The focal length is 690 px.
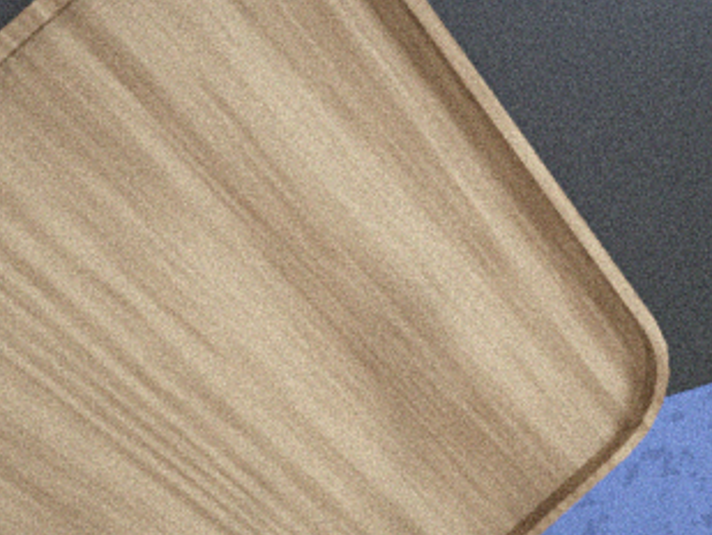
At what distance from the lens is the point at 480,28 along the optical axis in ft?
0.736

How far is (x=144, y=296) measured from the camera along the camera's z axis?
22.5cm

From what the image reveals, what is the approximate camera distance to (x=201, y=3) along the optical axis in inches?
7.93

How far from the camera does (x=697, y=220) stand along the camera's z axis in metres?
0.266

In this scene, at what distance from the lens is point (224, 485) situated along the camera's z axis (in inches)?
9.93

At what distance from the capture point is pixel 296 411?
0.250 metres

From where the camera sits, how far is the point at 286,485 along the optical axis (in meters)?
0.258
